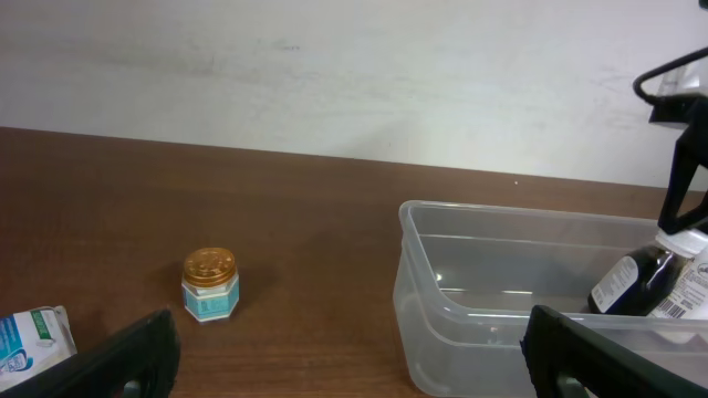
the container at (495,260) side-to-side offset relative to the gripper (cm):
13.6 right
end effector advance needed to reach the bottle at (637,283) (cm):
17.7
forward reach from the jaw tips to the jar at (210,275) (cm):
15.0
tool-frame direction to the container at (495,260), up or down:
down
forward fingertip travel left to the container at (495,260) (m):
0.217
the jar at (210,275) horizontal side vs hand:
left
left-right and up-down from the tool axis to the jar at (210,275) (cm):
11.1 left, 10.1 down
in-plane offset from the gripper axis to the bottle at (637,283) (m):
0.248 right, 0.130 down
